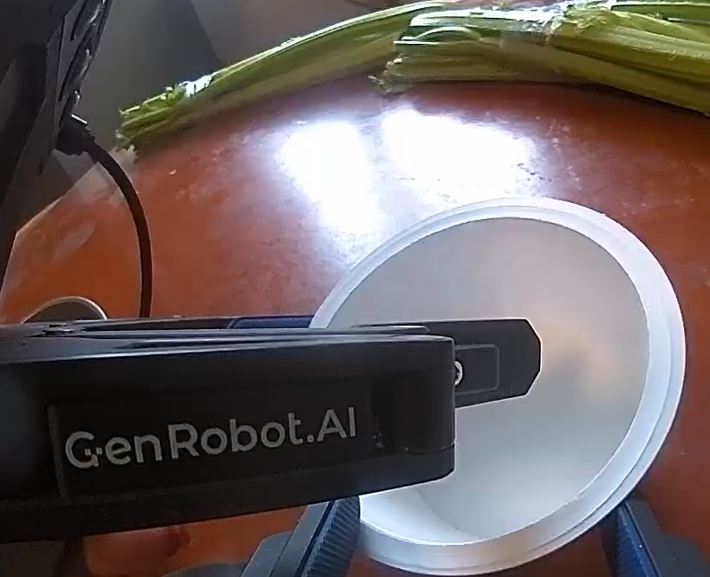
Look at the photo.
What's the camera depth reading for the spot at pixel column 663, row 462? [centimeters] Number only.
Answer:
14.9
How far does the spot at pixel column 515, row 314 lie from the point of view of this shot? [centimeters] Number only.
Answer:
16.5
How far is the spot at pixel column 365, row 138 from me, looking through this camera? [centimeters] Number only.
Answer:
38.8
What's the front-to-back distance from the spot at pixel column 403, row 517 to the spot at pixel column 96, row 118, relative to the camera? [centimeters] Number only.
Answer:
84.2
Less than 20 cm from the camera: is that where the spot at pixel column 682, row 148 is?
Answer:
no
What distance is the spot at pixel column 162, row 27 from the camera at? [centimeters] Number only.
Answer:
116.5
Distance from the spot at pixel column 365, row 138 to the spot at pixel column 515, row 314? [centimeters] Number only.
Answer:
25.5
